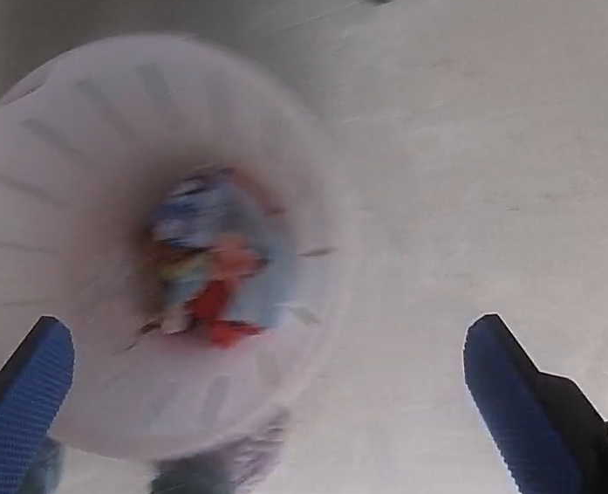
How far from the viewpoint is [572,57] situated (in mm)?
812

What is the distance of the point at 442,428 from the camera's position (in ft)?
2.558

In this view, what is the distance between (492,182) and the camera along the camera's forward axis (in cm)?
80.2

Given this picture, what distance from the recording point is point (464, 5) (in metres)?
0.823

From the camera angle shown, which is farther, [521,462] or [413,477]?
[413,477]

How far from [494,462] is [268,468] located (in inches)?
13.92

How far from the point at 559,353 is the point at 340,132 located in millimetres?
499

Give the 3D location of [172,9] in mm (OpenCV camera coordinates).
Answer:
(-223, -403, 834)

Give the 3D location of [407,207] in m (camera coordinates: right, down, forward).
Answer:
(0.157, -0.058, 0.803)

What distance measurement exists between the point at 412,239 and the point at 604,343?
37.8 cm

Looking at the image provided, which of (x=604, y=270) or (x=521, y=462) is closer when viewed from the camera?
(x=521, y=462)

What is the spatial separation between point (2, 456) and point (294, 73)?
805 millimetres

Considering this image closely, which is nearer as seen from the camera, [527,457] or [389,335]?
[527,457]

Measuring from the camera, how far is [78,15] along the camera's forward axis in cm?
83.9

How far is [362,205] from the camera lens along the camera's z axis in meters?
0.805

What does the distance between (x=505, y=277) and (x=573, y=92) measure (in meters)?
0.338

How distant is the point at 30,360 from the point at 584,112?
91.9 centimetres

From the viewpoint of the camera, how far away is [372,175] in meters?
0.807

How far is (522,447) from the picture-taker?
0.088 m

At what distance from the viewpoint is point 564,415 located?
82 millimetres

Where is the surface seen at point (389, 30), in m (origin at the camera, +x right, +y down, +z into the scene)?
(0.144, -0.349, 0.823)
